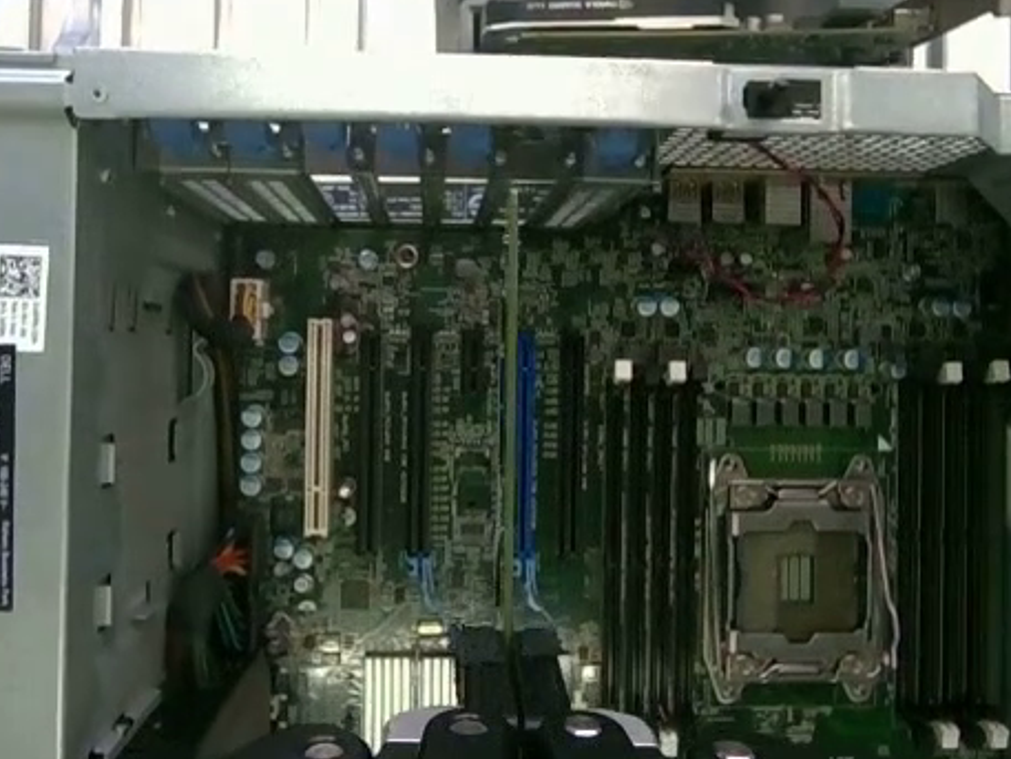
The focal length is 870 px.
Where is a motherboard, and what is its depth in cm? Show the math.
Position in the image: (709, 472)
Edges: (240, 496), (996, 496)
Apparent span = 996 - 240 = 756 px
Real span ≈ 31.6 cm
Distance = focal length × real span / apparent span = 870 × 31.6 / 756 = 36.4 cm
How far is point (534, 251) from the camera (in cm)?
36.2
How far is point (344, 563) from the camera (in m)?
0.356
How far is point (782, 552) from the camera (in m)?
0.360
